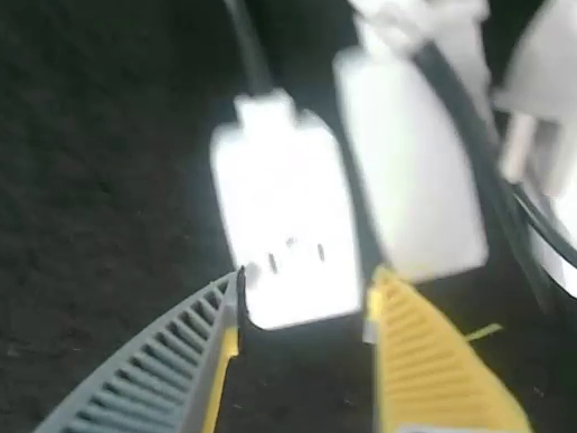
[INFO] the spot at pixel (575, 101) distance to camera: 11.7 cm
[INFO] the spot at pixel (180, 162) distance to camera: 13.6 cm
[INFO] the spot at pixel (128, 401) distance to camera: 8.7 cm
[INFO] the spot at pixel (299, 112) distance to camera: 13.2 cm
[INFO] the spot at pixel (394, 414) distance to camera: 8.6 cm
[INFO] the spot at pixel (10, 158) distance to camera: 13.3 cm
